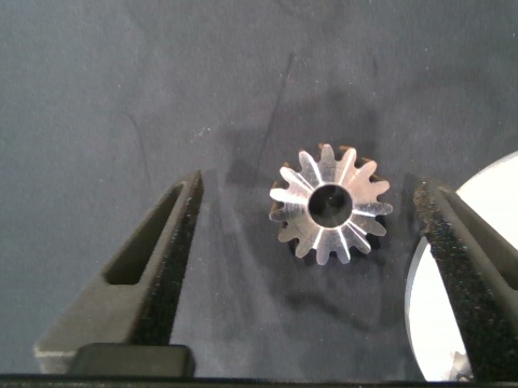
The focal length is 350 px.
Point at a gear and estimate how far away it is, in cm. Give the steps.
Pixel: (326, 209)
Endpoints: (331, 148), (331, 251)
Size in the image = 251 - 148 = 103 px
Actual size: about 3.6 cm
Depth = focal length * actual size / size in the image = 350 * 3.6 / 103 = 12.2 cm
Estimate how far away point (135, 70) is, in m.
0.14
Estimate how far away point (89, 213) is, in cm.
15.0
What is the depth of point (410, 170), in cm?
14.1
